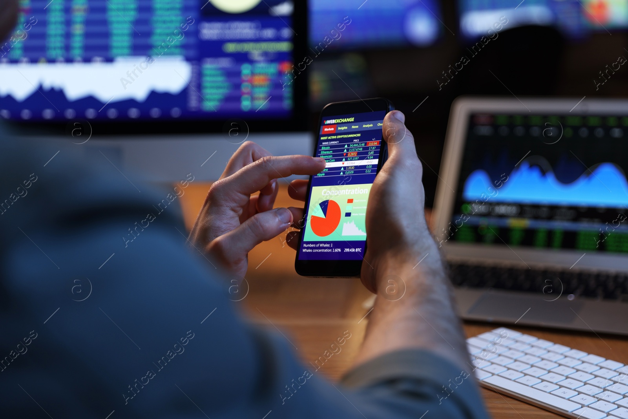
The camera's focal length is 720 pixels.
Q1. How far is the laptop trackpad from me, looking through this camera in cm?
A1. 61.1 centimeters

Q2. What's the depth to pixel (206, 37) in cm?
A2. 74.4 centimeters

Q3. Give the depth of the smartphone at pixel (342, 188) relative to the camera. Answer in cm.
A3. 59.1 centimeters

